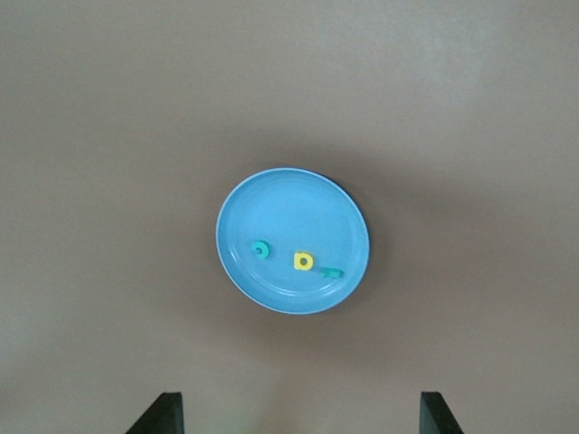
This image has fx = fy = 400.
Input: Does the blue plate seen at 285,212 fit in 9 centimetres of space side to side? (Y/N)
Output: N
